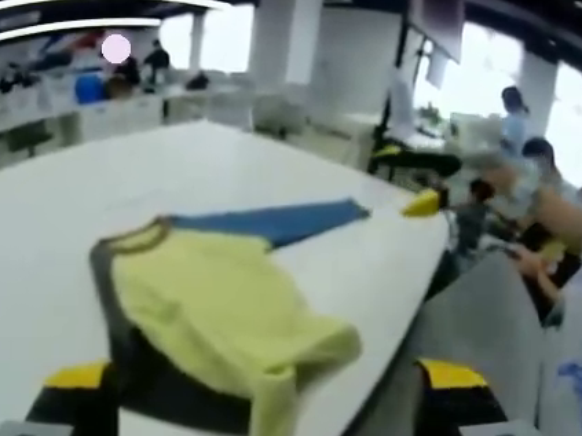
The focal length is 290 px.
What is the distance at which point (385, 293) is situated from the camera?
0.45 meters

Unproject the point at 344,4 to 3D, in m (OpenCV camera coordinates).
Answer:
(1.063, -3.869, 4.205)

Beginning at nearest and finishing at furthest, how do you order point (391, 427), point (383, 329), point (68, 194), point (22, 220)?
point (391, 427) < point (383, 329) < point (22, 220) < point (68, 194)

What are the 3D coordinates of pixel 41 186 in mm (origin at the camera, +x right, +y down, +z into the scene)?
(-655, -102, 566)

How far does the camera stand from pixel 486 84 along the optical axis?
3362 mm

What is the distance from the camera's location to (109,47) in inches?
182.29

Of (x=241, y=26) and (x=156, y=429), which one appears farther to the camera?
(x=241, y=26)

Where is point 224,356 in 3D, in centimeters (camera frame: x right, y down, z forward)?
(-5.9, 12.8, 24.3)

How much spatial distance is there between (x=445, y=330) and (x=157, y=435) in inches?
14.93

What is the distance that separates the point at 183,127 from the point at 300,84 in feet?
10.55

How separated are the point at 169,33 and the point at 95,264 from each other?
7.87 metres

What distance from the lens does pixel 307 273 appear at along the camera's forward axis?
0.46m

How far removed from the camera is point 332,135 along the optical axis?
5.13 metres

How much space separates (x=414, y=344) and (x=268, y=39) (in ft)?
15.75

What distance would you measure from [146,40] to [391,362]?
816.1cm

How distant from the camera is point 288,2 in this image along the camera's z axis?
3613 millimetres

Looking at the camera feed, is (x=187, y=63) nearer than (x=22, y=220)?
No

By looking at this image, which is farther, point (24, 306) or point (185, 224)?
point (185, 224)

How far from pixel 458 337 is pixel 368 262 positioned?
0.23 m

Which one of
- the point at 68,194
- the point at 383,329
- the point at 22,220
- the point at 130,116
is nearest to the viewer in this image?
the point at 383,329

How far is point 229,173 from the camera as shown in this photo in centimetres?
77.8

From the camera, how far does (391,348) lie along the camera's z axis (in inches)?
13.69

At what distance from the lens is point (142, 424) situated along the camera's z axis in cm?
20.1
